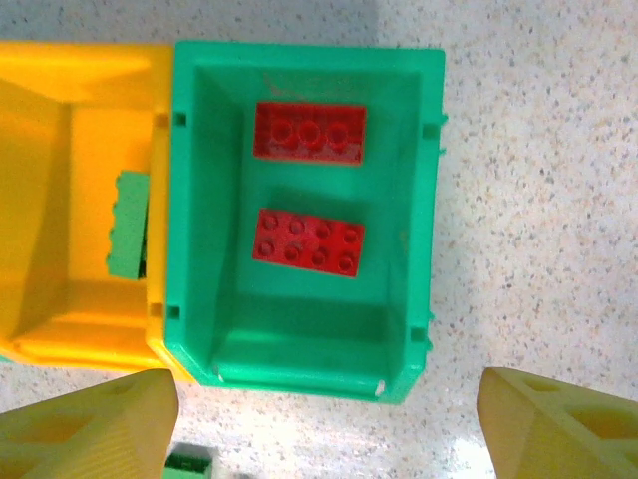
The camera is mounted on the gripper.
**what depth is pixel 239,244 at
I need it in millimeters. Return JSON.**
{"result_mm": 255}

**Is the camera more than 500 mm away from pixel 481,146? Return JSON.**
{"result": false}

**camera-to-pixel 356,176 minus camera-to-pixel 540,428 in millimeters? Return JSON.**
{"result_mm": 177}

**For this image, determine the depth of pixel 507,210. I need it in millimeters. Return JSON.**
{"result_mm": 241}

**What is the Euclidean distance between pixel 540,428 and pixel 239,244 in millimeters? Return JSON.**
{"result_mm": 210}

**Quick one: depth of pixel 533,68 in millimeters? Return JSON.**
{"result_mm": 234}

**What's the range from the camera to pixel 25,333 in millimeters? Return JSON.**
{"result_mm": 239}

